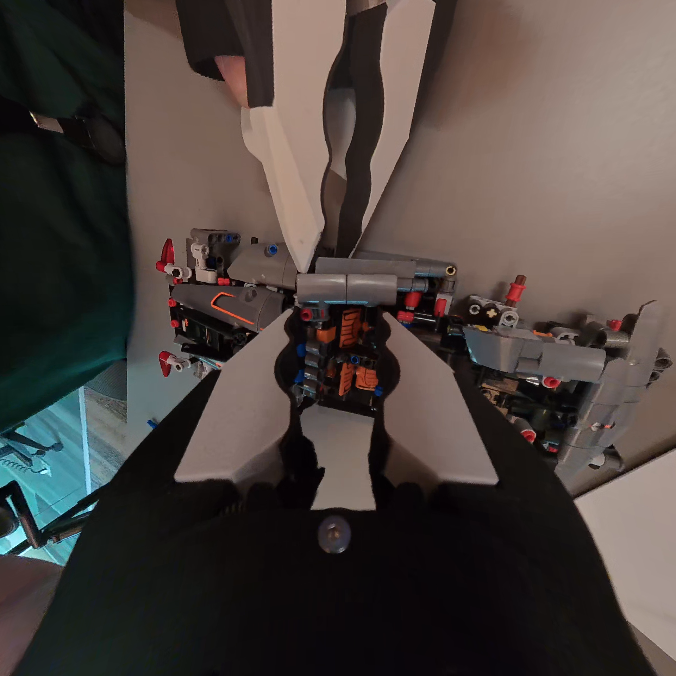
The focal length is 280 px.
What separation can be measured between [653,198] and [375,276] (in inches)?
5.07

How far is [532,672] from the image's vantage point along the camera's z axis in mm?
36

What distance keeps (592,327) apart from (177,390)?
1.113 ft

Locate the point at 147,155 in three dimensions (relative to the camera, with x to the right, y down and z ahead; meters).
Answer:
(-0.153, -0.147, 0.228)

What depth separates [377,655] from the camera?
1.48 inches

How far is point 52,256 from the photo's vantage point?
0.667 feet

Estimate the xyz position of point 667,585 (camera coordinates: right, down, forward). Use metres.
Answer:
(0.196, 0.147, 0.169)

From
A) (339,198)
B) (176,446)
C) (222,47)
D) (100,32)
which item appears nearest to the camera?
(176,446)

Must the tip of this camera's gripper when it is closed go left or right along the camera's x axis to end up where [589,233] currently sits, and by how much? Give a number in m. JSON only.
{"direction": "right", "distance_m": 0.123}

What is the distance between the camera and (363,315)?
0.515ft

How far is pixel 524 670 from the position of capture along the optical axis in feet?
0.120

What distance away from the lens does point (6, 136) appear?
0.172 meters

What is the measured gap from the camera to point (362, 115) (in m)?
0.121

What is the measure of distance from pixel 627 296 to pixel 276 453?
181 mm

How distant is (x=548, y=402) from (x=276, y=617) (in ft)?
0.457

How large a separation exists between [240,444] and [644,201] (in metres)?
0.194

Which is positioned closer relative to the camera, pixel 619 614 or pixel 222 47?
pixel 619 614

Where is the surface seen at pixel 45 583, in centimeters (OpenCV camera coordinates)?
(-22.5, 18.9, 21.9)

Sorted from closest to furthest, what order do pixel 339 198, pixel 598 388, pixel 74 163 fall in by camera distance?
1. pixel 598 388
2. pixel 339 198
3. pixel 74 163

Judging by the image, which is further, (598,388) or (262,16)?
(598,388)

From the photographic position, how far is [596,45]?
0.397 ft

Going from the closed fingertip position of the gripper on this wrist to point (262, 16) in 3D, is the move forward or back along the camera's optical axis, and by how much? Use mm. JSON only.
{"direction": "back", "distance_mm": 75}

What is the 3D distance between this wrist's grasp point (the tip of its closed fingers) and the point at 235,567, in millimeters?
120

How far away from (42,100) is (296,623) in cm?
31.0

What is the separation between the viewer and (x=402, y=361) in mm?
96

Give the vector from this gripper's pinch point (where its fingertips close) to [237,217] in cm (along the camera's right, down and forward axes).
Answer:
(-7.6, -7.6, 6.1)

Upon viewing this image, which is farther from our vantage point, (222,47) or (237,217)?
(237,217)
